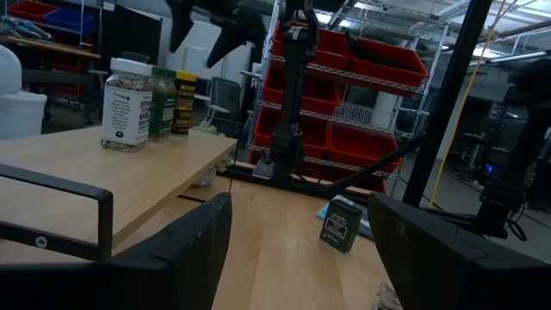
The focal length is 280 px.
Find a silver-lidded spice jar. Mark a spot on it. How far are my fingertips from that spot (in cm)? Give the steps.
Where the fingertips would meet: pixel (303, 207), depth ≈ 11.0 cm
Silver-lidded spice jar: pixel (126, 98), depth ≈ 31.9 cm
Ahead = object depth − fingertip depth = 31.9 − 11.0 = 20.9 cm
Right of the fingertips ≈ -18.4 cm
Down from the fingertips ≈ -8.8 cm
Straight-line distance = √(ahead² + right² + down²) = √(20.9² + (-18.4)² + (-8.8)²) = 29.2 cm
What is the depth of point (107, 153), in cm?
31.9
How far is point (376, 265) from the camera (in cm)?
48.9
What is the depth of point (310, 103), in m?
2.21
